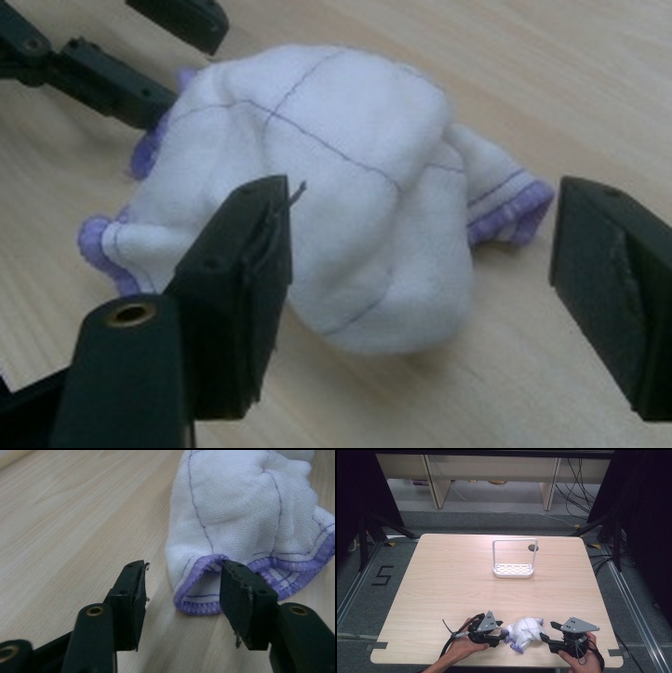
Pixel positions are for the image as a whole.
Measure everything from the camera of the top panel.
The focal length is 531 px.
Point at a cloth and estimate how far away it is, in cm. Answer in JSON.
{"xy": [325, 188], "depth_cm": 12.1}
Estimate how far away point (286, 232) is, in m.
0.088
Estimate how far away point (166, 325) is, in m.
0.061
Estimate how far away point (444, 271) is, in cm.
12.8
